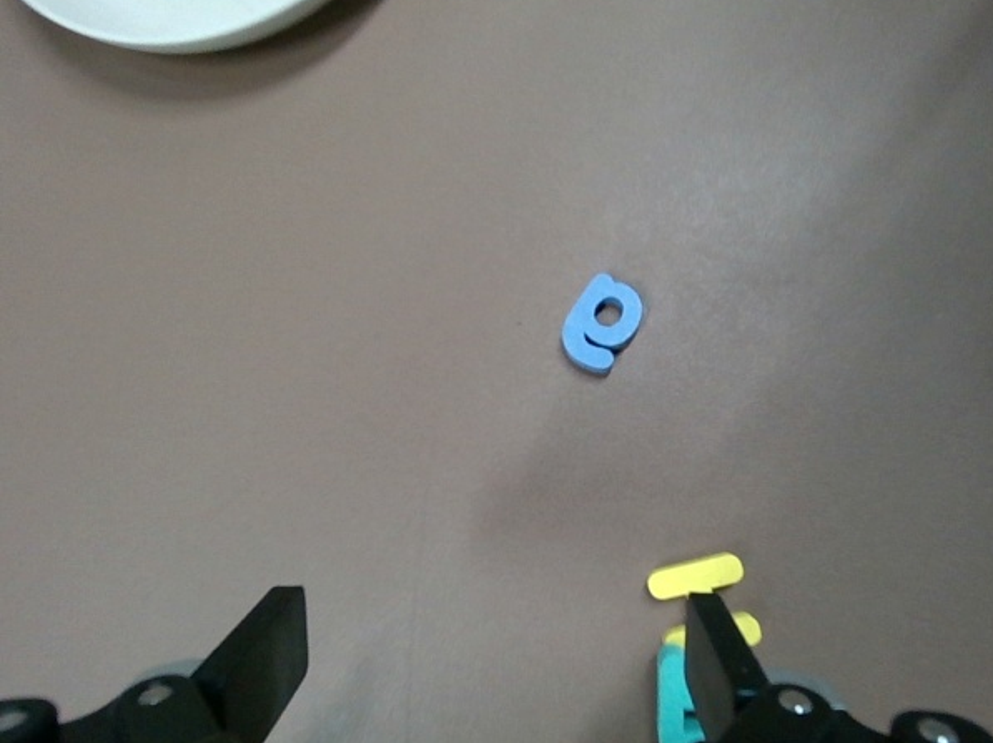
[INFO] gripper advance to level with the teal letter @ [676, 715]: 3.5cm
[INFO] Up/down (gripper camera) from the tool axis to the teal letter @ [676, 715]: down
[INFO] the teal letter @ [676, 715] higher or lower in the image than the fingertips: lower
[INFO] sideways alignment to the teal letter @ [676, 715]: right by 5.4cm
